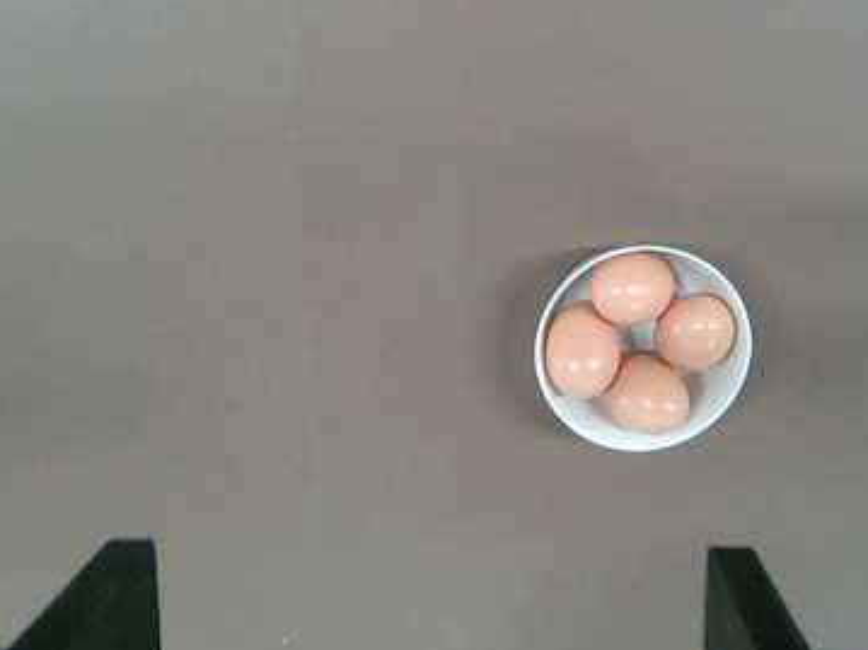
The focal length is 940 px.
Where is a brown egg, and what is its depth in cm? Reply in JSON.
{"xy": [649, 397], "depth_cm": 50.5}
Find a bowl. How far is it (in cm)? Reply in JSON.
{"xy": [714, 390], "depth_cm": 52.3}
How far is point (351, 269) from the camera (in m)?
0.537
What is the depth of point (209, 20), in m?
0.503
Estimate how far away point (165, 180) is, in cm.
52.1
